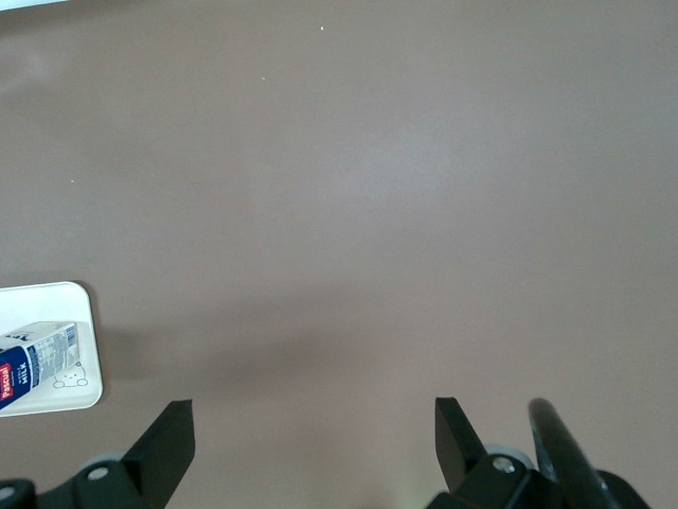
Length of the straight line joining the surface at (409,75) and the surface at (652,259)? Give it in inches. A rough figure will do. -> 20 inches
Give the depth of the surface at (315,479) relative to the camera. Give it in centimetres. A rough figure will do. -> 72 centimetres
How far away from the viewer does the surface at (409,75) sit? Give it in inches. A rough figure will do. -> 26 inches
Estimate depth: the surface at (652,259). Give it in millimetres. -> 679 millimetres
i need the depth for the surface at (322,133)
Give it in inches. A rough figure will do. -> 26 inches
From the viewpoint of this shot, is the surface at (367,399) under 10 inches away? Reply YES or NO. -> NO
